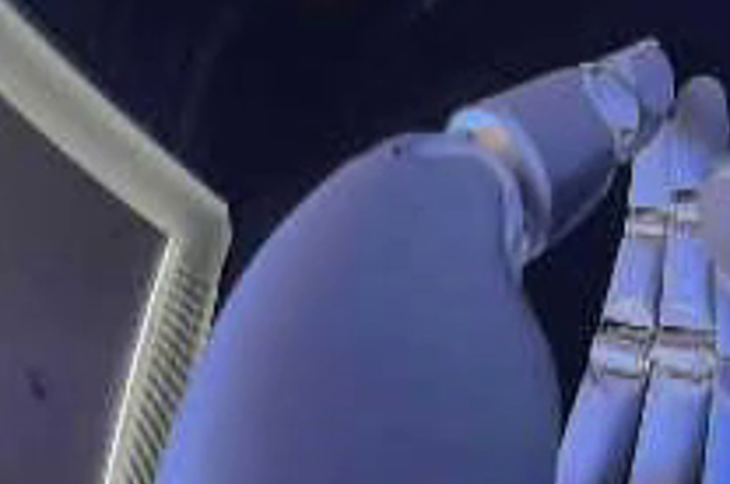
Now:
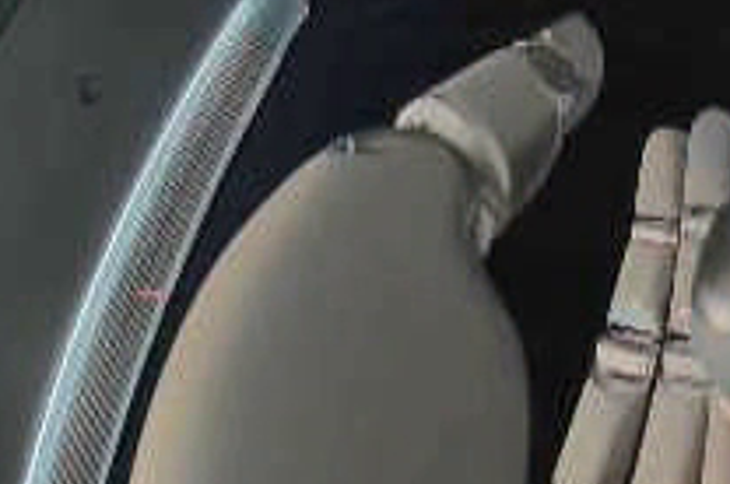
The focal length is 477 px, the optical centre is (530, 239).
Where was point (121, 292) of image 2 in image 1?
out of view
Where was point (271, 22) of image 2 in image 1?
[200, 259]
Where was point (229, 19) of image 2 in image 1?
[159, 270]
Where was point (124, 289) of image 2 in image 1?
out of view
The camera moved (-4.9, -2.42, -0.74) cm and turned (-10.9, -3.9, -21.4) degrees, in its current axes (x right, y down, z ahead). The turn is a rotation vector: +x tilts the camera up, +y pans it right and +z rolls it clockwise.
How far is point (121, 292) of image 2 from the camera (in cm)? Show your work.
Match in image 1: out of view, so can't triangulate
Depth by eye: about 131.2 cm
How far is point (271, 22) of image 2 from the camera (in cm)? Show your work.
Match in image 1: (200, 259)
Lens distortion: too large to triangulate
Depth by eye: about 174.2 cm
